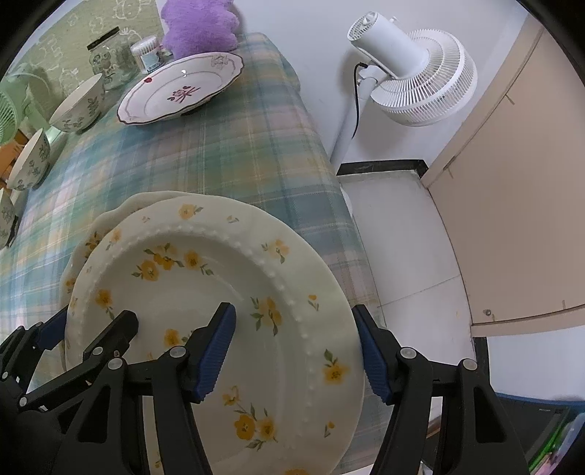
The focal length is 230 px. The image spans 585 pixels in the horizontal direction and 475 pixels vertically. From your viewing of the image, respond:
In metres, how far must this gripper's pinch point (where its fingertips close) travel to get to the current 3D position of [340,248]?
0.065

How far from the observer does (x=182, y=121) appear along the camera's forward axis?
0.689 feet

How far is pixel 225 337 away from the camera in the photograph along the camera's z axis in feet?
0.329

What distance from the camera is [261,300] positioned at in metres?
0.119

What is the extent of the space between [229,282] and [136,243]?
0.217ft

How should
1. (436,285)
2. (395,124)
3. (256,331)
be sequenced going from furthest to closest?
1. (436,285)
2. (395,124)
3. (256,331)

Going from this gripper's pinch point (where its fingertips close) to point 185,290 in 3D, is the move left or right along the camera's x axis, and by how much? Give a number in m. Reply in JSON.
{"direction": "left", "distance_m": 0.070}

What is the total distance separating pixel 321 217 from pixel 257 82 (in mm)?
213

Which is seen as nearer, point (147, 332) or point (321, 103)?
point (147, 332)

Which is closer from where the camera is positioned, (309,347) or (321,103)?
(309,347)

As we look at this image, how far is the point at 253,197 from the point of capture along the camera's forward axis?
17.8 centimetres

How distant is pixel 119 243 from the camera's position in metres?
0.117

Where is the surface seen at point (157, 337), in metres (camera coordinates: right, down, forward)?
(-0.092, 0.060, 0.128)

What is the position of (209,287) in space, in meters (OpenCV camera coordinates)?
(-0.051, 0.023, 0.133)

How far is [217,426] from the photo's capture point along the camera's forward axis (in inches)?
4.17

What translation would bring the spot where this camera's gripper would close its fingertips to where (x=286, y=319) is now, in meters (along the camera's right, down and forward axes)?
(-0.003, -0.003, -0.022)

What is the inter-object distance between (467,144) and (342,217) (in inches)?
37.76

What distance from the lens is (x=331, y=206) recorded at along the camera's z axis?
178 mm

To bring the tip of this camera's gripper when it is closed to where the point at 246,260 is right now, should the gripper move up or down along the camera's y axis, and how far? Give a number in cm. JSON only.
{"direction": "up", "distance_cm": 3.1}

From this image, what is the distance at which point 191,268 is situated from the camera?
133 millimetres

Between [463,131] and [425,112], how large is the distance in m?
0.626

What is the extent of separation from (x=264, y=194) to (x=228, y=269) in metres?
0.079

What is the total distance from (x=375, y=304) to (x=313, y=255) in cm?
7.9

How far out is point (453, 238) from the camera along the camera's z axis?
0.922 metres

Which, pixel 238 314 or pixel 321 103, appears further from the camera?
pixel 321 103

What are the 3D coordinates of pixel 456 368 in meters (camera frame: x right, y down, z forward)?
(0.068, 0.048, 0.064)

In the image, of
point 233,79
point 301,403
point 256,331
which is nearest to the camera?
point 301,403
